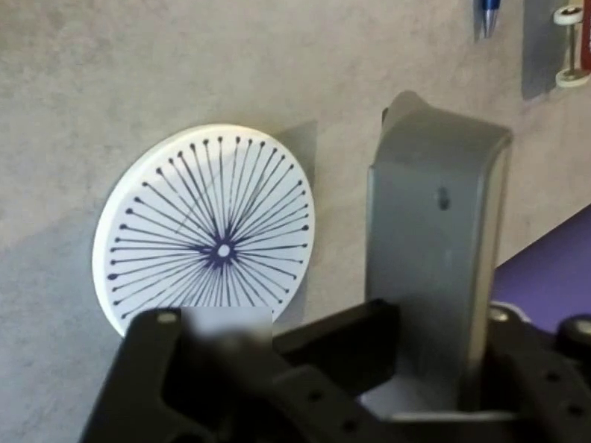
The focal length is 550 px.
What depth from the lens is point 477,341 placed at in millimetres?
111

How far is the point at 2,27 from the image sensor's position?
0.162 m

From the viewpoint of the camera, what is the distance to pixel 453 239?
0.365ft

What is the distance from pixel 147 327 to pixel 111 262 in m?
0.083

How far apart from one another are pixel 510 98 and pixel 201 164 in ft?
0.736

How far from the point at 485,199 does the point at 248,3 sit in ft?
0.469

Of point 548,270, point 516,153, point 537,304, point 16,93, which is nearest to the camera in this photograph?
point 16,93

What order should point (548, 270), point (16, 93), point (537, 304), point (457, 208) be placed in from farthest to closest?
1. point (548, 270)
2. point (537, 304)
3. point (16, 93)
4. point (457, 208)

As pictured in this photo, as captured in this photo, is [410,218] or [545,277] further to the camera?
[545,277]

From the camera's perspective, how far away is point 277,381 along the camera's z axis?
0.333ft

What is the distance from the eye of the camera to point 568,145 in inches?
16.04

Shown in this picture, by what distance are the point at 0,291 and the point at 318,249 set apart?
0.461 ft

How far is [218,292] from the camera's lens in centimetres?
22.9

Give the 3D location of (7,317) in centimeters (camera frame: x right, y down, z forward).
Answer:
(-9.6, 3.2, 18.4)

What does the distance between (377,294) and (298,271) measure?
4.54 inches

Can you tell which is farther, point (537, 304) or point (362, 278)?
point (537, 304)

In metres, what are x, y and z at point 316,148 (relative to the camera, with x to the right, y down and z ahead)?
(0.010, -0.034, 0.252)

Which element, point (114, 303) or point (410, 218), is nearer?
point (410, 218)

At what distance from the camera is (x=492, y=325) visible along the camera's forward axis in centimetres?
12.3

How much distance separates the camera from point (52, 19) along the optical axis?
170 millimetres

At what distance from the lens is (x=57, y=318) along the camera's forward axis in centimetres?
19.5

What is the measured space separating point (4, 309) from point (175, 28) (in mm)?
112

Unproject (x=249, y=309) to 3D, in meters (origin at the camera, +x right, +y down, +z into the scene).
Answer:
(-0.020, 0.039, 0.242)
